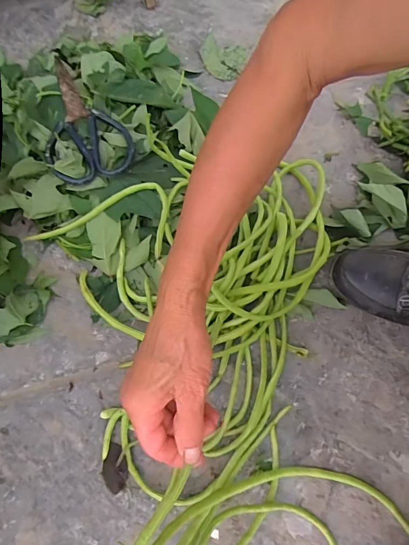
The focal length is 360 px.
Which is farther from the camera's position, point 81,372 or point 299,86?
point 81,372

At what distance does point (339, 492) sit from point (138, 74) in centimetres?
56.3

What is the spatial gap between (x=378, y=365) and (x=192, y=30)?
0.550 meters

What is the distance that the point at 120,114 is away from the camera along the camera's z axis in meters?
0.471

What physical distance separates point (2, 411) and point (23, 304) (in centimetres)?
12.7

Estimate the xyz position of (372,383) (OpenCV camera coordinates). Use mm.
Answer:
(197, 130, 426)

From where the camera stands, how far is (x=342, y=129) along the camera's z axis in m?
0.517

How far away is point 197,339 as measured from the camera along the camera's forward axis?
243 millimetres

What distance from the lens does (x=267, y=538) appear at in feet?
1.272

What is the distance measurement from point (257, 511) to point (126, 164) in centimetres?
41.1

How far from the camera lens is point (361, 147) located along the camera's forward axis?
1.670 ft

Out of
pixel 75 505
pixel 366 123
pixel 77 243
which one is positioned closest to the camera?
pixel 75 505

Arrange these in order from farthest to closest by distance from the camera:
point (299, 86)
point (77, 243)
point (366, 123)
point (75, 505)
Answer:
point (366, 123), point (77, 243), point (75, 505), point (299, 86)

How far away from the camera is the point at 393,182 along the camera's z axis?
459 millimetres

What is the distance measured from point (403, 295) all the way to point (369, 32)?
28.6 centimetres

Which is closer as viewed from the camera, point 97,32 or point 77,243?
point 77,243

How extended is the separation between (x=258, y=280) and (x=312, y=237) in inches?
4.12

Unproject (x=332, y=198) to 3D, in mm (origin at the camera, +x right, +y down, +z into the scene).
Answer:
(171, -100, 487)

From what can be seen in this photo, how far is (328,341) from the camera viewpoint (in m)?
0.440

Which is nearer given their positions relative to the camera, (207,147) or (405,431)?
(207,147)

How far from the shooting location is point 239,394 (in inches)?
16.95

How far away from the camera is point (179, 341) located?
24.0cm

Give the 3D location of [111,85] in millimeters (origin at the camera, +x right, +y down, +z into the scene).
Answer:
(-117, -237, 460)
